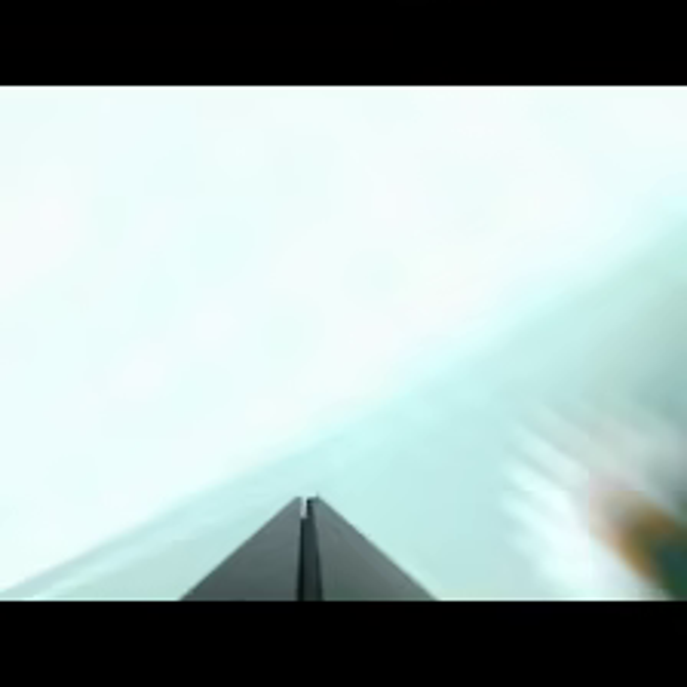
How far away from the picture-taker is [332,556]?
0.152 meters

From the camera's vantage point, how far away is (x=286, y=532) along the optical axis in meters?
0.167

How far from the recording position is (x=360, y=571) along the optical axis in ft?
0.468

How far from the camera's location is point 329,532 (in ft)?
0.547

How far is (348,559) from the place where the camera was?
0.149m
